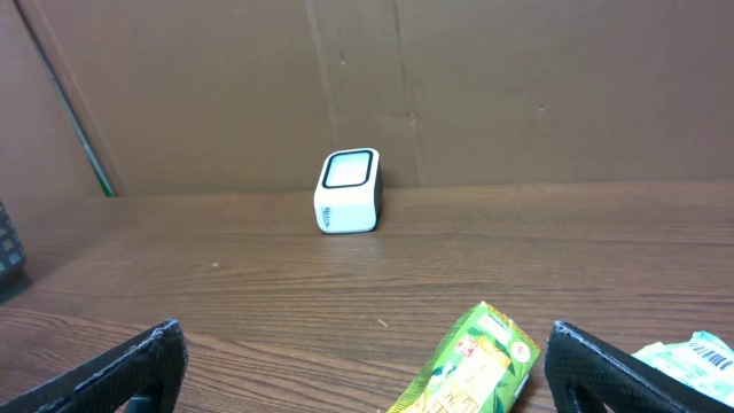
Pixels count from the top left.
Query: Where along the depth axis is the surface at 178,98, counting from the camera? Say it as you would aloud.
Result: Seventy-six centimetres
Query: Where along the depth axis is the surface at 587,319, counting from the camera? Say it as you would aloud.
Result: Thirty-two centimetres
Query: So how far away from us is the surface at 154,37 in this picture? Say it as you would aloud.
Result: Seventy-two centimetres
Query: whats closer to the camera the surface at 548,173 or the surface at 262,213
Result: The surface at 548,173
